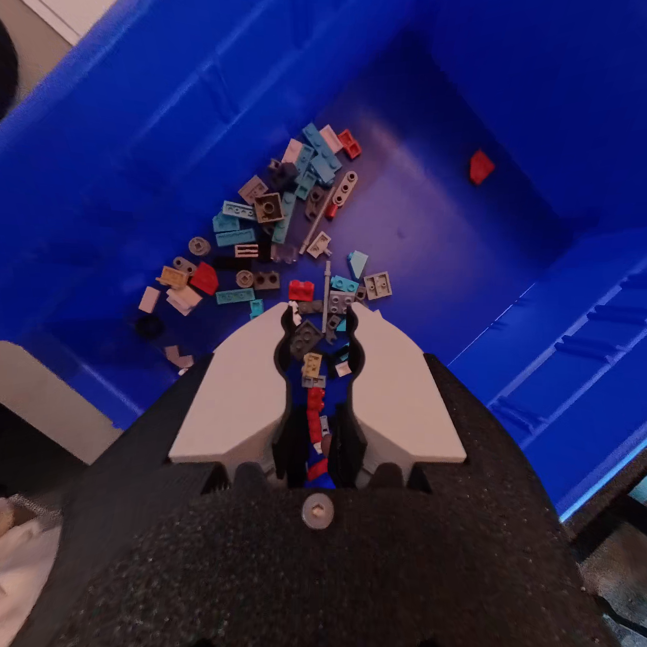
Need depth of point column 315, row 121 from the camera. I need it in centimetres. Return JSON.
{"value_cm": 17.2}

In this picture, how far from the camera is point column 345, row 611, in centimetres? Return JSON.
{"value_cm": 3.9}

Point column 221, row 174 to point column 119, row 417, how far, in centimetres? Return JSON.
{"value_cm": 13.7}

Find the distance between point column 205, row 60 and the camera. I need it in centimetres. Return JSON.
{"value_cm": 9.6}

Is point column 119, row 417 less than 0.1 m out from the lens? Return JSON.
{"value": false}

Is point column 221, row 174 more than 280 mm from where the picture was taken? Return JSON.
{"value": false}

